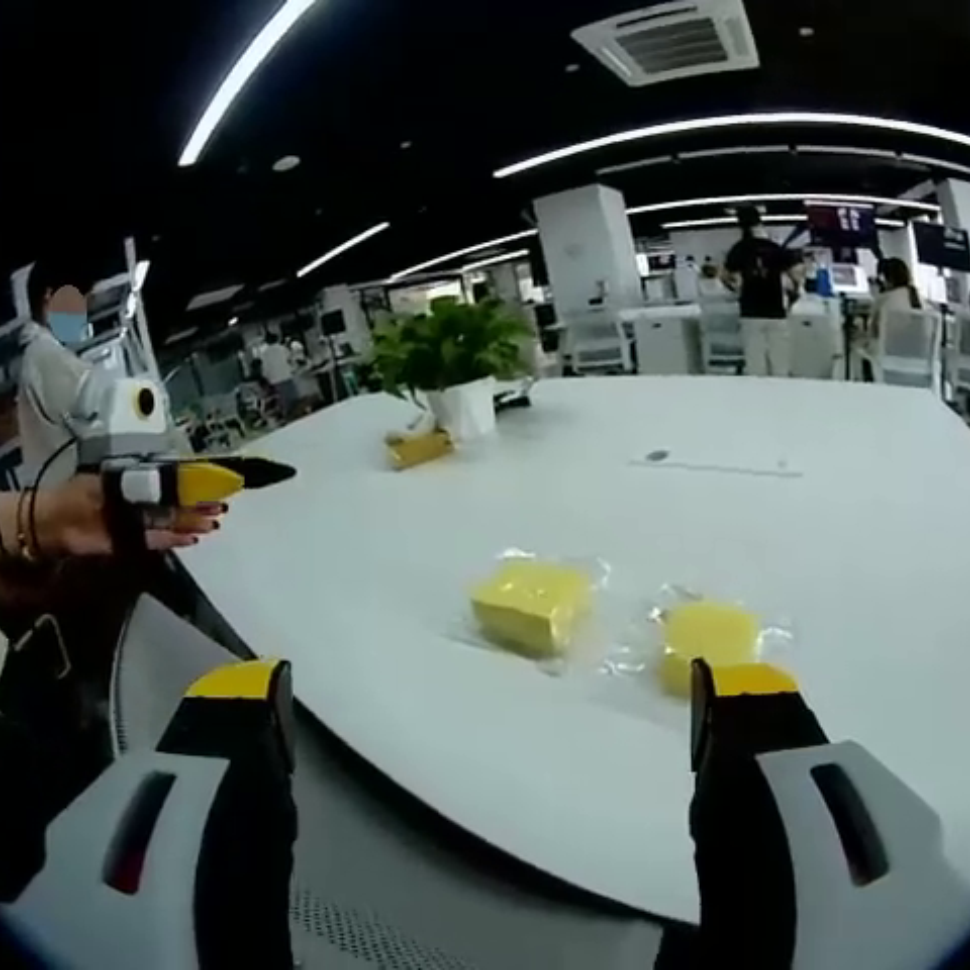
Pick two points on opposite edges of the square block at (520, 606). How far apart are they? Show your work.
Real span ≈ 10.2 cm
Edge pixels: (471, 596), (580, 618)
Apparent span = √((580 - 471)² + (618 - 596)²) = 111 px
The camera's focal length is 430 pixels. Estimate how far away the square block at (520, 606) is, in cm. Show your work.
Distance from the camera = focal length · real span / apparent span = 430 · 10.2 / 111 = 39.5 cm
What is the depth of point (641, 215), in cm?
525.7
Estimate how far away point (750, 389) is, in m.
0.91
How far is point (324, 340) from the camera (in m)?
5.65
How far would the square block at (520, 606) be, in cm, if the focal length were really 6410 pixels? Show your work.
Distance from the camera = focal length · real span / apparent span = 6410 · 10.2 / 111 = 589.0 cm
